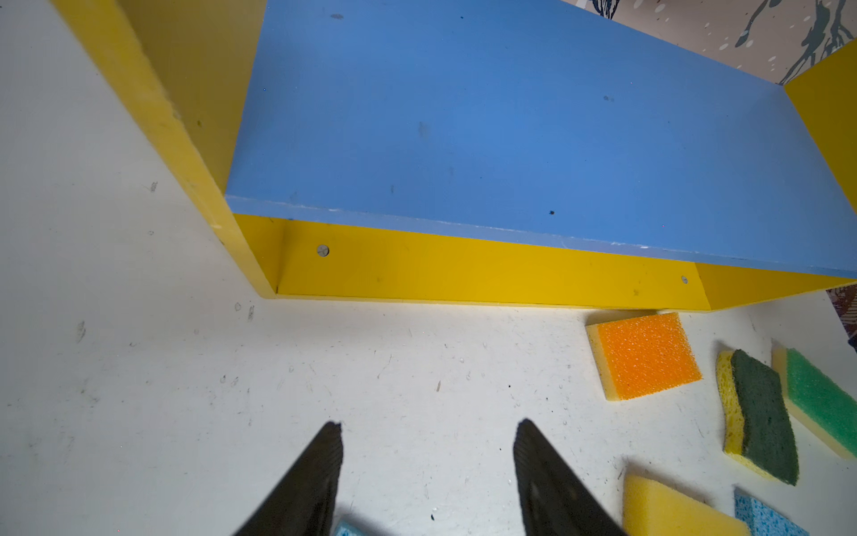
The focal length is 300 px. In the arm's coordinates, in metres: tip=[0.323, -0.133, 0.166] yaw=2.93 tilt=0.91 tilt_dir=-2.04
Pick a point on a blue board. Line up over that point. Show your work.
Blue board: at (519, 121)
Going straight down, the gripper lands at: (363, 413)
Gap right in the picture ≈ 0.060 m
Gap up in the picture ≈ 0.149 m
Picture right, in the arm's axes = (cos(yaw), sin(yaw)) = (cos(2.93), sin(2.93)) = (-0.978, 0.210)
Picture up, in the arm's axes = (-sin(yaw), cos(yaw)) = (-0.210, -0.978)
Move = gap right × picture right + gap up × picture up = 0.060 × (-0.978, 0.210) + 0.149 × (-0.210, -0.978) = (-0.090, -0.133) m
Target = tip + move = (0.323, -0.133) + (-0.090, -0.133) = (0.233, -0.266) m
Distance to move = √((-0.090)² + (-0.133)²) = 0.161 m
Lined up already (within 0.02 m)? 0.161 ≥ 0.02, so no
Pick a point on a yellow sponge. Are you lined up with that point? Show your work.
Yellow sponge: at (662, 512)
Going straight down, the gripper lands at: (363, 413)
Gap right in the picture ≈ 0.248 m
Gap up in the picture ≈ -0.072 m
Picture right, in the arm's axes = (cos(yaw), sin(yaw)) = (cos(2.93), sin(2.93)) = (-0.978, 0.210)
Picture up, in the arm's axes = (-sin(yaw), cos(yaw)) = (-0.210, -0.978)
Move = gap right × picture right + gap up × picture up = 0.248 × (-0.978, 0.210) + (-0.072) × (-0.210, -0.978) = (-0.227, 0.122) m
Target = tip + move = (0.323, -0.133) + (-0.227, 0.122) = (0.096, -0.011) m
Distance to move = √((-0.227)² + 0.122²) = 0.258 m
Lined up (within 0.02 m)? 0.258 ≥ 0.02, so no
